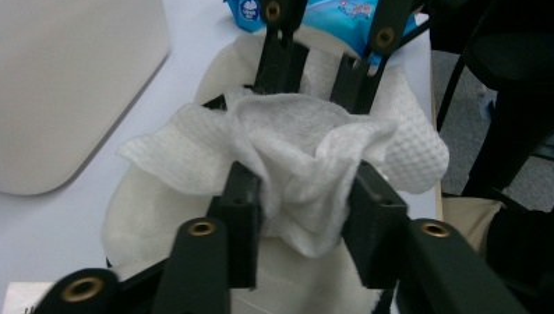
Query: Give the depth of the surface at [38, 260] relative to the camera.
Result: 213 millimeters
Query: Ranking the surface at [486, 251] and the surface at [10, 205] by distance from the camera, which comes out farther?
Result: the surface at [486, 251]
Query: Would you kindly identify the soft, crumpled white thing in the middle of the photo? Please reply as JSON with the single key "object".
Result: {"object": "wipe"}
Query: Camera-wise, the surface at [127, 289] or the surface at [413, 130], which is closer?
Result: the surface at [127, 289]
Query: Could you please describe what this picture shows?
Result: A black gripper is pinching a crumpled white wipe above a cream-coloured rounded item on a white table, with a blue packet at the top and a grey floor at the right.
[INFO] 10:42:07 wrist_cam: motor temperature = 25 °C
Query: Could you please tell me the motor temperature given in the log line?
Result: The motor temperature in the log line is 25 °C.
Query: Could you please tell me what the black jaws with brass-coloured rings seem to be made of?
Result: They seem to be made of hard black plastic, with metal-looking rings set into them.
Query: How far does the camera sit from the white embossed paper wipe @ [304, 151]?
Result: 94 millimeters
